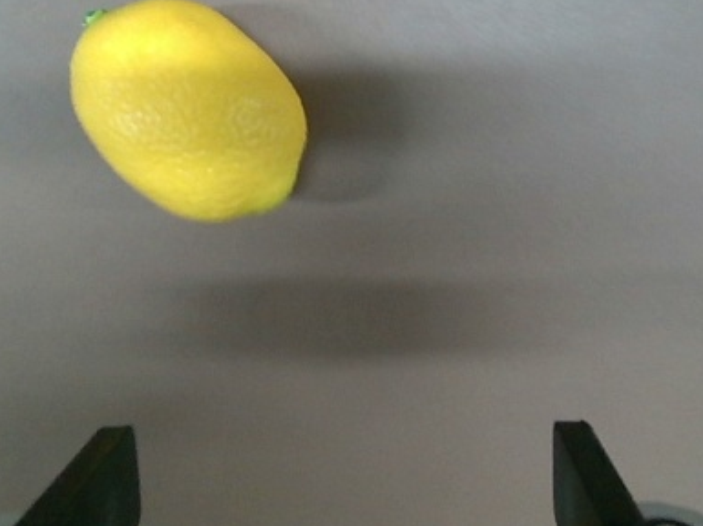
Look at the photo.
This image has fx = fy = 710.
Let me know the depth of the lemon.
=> 19.5 centimetres
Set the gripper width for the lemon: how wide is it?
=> 5.5 centimetres
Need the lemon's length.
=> 8.1 centimetres
